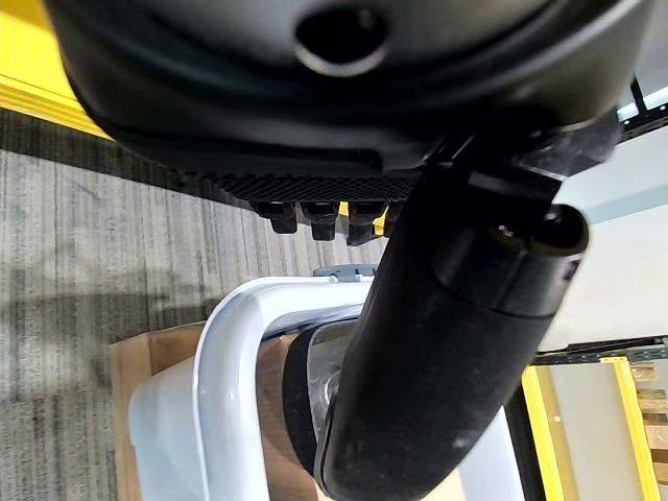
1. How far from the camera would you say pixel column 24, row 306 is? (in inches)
Roughly 17 inches
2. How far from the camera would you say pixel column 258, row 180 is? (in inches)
Roughly 3 inches
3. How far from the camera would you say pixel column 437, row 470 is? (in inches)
Roughly 4 inches
